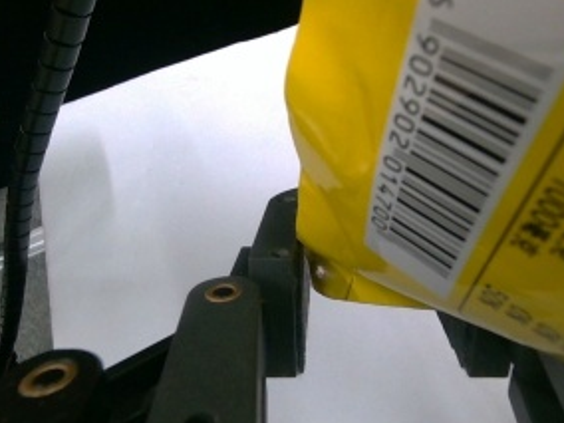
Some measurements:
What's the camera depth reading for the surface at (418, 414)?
approx. 17.5cm
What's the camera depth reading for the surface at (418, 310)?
approx. 20.3cm
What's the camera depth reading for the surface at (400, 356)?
approx. 19.2cm
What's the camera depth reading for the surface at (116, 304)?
approx. 24.2cm
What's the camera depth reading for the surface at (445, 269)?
approx. 6.0cm
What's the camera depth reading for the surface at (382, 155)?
approx. 5.7cm
